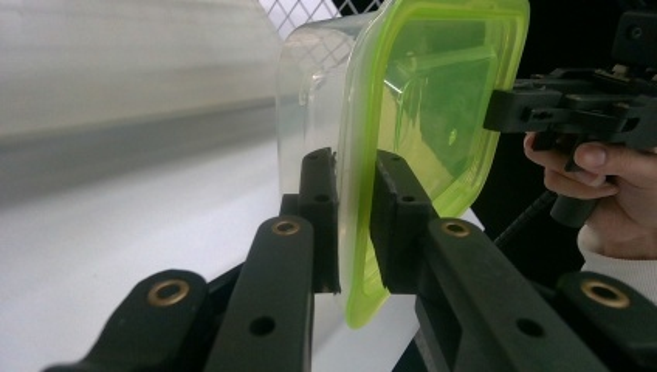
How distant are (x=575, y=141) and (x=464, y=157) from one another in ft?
0.278

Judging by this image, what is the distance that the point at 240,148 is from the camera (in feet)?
1.082

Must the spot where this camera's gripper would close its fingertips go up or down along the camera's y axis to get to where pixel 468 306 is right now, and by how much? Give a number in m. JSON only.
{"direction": "down", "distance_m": 0.025}

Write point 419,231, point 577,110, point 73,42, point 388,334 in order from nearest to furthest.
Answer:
point 419,231 < point 577,110 < point 73,42 < point 388,334

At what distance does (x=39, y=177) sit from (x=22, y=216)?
2.7 cm

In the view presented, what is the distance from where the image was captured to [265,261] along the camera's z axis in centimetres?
6.5

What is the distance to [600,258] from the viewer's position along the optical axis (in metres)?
0.272

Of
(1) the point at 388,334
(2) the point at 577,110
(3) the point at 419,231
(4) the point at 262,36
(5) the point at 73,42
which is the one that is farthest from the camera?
(4) the point at 262,36

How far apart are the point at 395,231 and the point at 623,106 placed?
173mm

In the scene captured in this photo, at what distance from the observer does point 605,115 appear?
0.179 metres

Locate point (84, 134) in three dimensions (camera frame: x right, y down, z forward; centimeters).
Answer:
(-17.8, -3.8, 24.3)

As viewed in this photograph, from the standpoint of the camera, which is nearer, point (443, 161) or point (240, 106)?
point (443, 161)

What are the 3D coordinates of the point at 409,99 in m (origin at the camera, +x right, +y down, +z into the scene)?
(0.041, -0.044, 0.171)

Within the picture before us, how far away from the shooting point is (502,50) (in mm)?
186

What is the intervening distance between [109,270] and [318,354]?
0.563 ft

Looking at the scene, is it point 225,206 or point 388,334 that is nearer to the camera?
point 225,206

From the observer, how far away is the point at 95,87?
0.833 feet

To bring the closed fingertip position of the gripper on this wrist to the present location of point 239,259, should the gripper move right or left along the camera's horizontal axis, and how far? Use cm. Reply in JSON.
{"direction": "left", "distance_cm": 7.8}

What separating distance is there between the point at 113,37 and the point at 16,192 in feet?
0.494

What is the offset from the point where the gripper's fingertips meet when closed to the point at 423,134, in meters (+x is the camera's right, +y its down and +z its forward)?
(0.048, -0.024, 0.079)

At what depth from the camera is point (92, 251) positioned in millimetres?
215

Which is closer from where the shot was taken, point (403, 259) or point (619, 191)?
point (403, 259)

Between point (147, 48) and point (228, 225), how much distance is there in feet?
0.572

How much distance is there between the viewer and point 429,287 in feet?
0.253

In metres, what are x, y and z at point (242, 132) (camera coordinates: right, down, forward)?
(-0.087, -0.054, 0.339)

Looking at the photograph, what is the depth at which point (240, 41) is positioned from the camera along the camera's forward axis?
38.2 cm

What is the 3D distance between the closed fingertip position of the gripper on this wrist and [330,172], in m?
0.009
